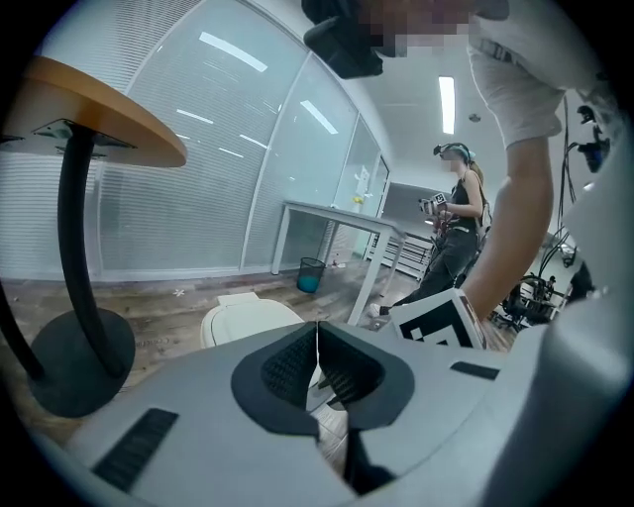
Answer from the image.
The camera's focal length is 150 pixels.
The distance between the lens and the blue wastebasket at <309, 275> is 4.4ft.
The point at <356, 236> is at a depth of 9.3ft.
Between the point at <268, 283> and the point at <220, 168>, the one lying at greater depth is the point at <268, 283>.
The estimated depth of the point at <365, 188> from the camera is 8.3ft.
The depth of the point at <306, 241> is 5.8ft.
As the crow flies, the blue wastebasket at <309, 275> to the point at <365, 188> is 6.6ft.
